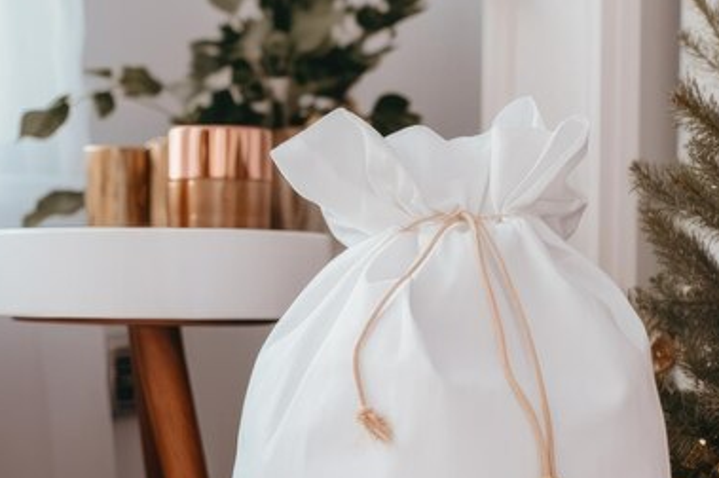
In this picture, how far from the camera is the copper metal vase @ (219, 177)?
~2.05m
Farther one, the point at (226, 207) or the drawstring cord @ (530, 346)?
the point at (226, 207)
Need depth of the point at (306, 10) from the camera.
~2.34m
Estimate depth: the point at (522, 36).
~2.41m
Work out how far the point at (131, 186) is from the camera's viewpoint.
~2.11m
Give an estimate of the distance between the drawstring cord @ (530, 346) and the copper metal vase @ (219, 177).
~0.45m
